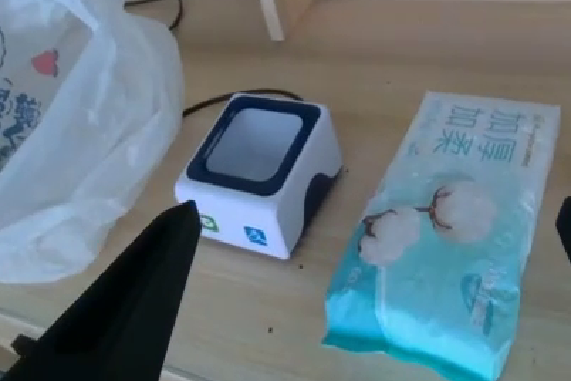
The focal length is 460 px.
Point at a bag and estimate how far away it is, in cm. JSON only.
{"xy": [41, 27], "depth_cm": 45.4}
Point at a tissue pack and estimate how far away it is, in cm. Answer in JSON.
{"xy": [423, 292], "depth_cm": 26.0}
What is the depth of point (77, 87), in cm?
32.5
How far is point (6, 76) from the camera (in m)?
0.47
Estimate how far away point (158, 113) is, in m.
0.38
